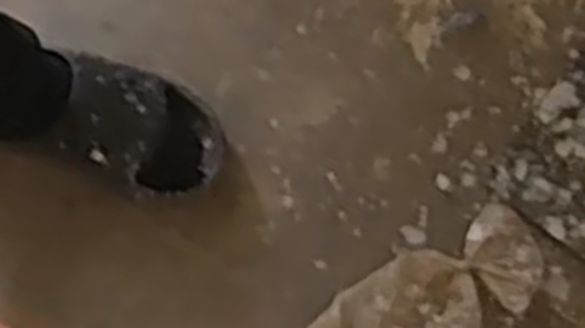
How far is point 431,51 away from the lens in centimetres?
105.8

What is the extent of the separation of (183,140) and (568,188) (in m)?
0.358

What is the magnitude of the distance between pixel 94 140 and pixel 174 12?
0.173 meters

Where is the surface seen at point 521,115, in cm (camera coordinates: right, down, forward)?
(21.7, -4.6, 104.3)

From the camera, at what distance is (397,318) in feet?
3.213

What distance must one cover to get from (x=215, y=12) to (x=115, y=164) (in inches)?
7.48

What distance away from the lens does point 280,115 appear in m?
1.056

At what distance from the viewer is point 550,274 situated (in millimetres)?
1003

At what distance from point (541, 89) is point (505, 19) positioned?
80 mm

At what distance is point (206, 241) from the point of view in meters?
1.023

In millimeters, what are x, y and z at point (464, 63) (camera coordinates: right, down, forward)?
(164, -96, 1057)

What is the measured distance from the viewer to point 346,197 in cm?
102.9

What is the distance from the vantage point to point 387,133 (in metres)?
1.044

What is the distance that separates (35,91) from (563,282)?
0.495 meters

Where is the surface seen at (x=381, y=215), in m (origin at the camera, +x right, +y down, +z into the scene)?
(0.082, 0.047, 1.022)

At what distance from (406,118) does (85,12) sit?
326 mm

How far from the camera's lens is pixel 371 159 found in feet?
3.409

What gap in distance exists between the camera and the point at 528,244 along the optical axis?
3.281 ft
